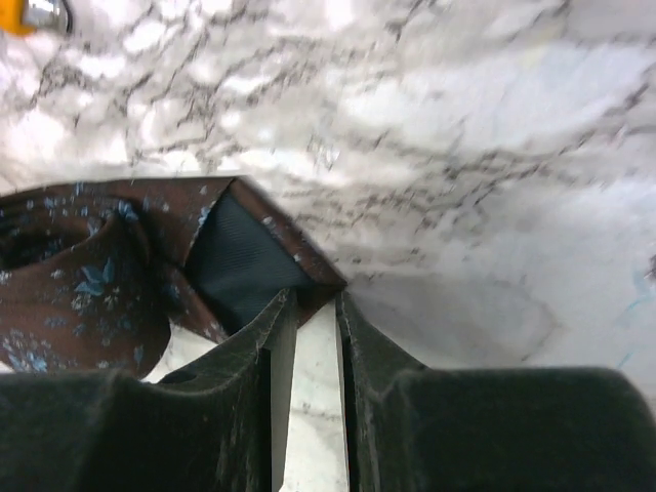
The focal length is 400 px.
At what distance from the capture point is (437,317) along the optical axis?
0.447 feet

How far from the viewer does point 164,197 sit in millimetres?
165

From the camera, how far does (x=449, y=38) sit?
0.344 ft

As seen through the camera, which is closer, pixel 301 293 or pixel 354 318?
pixel 354 318

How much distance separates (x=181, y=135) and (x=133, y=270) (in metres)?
0.06

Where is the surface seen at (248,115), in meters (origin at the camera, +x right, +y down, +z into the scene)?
(-0.029, -0.047, 0.142)

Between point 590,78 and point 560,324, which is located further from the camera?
point 560,324

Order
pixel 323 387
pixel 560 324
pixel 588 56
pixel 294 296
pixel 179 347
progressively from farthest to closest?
pixel 179 347 > pixel 323 387 > pixel 294 296 > pixel 560 324 > pixel 588 56

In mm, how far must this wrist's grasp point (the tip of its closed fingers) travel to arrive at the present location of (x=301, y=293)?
8

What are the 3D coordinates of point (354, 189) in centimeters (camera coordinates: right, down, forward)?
(0.8, -2.0, 13.4)

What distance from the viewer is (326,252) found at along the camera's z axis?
148 millimetres

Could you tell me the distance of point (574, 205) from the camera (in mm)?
105

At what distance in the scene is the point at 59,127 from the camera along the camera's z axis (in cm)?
19.4

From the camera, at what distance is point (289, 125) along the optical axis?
136mm

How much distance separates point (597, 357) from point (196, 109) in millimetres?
159

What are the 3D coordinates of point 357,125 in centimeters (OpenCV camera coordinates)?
(0.8, -3.8, 12.5)

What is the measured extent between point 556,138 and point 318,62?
0.07m

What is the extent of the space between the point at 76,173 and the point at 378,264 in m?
0.16

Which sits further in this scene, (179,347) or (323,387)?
(179,347)

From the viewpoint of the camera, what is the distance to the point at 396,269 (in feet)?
0.45

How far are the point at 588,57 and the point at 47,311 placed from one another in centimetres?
18.1

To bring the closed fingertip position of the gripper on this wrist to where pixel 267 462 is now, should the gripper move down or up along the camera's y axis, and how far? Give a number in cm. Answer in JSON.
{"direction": "down", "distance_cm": 4.0}

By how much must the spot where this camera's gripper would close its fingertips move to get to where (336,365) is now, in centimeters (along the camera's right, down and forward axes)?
(0.8, 2.9, 1.7)

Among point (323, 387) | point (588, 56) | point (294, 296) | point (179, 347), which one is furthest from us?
point (179, 347)

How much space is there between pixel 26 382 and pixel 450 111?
0.11 metres

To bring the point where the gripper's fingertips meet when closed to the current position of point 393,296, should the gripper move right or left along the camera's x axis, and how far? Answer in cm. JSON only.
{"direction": "right", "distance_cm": 2.8}

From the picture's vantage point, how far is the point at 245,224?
0.503ft
